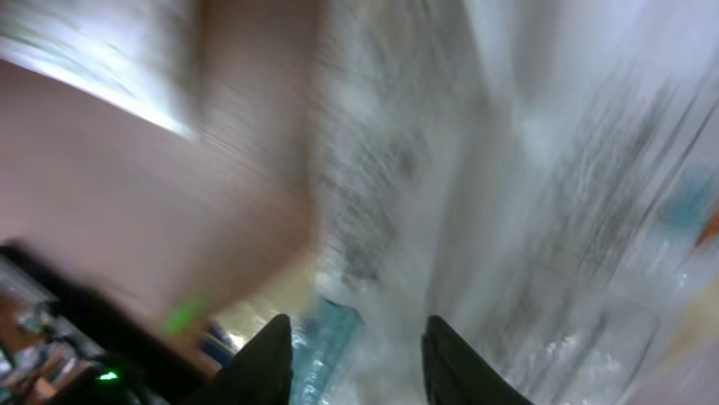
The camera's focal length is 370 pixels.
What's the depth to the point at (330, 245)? 188 millimeters
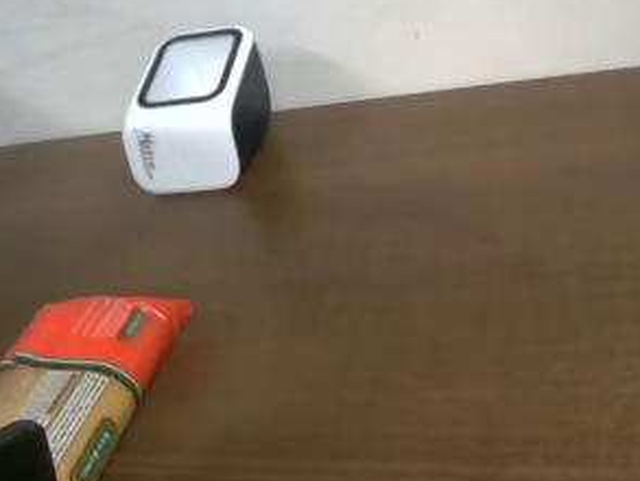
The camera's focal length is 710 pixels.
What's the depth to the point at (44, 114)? 720 millimeters
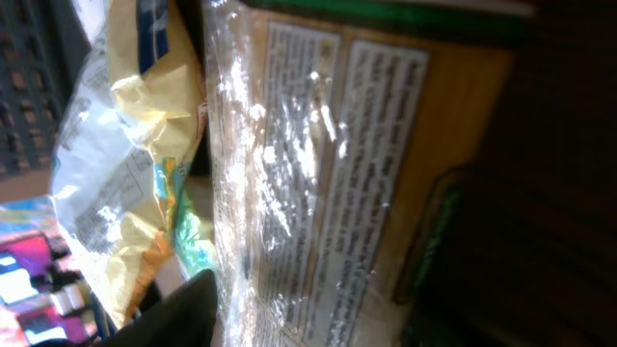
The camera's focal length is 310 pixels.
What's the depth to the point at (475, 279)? 77 millimeters
